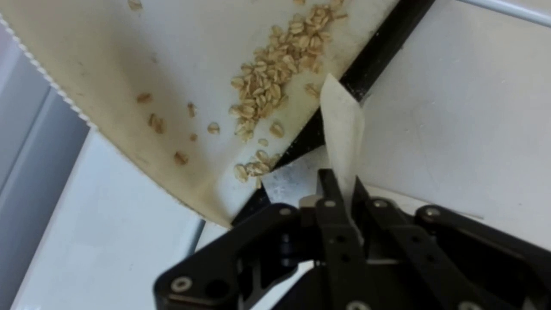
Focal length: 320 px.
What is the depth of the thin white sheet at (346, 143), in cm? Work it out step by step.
Real span: about 1.7 cm
Edge pixels: (326, 146), (361, 142)
Apparent span = sqrt((361 - 326)^2 + (146 - 142)^2) = 35 px
Distance = focal length * real span / apparent span = 320 * 1.7 / 35 = 15.5 cm
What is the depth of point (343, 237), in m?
0.098
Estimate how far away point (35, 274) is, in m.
0.182
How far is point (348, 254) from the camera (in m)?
0.090
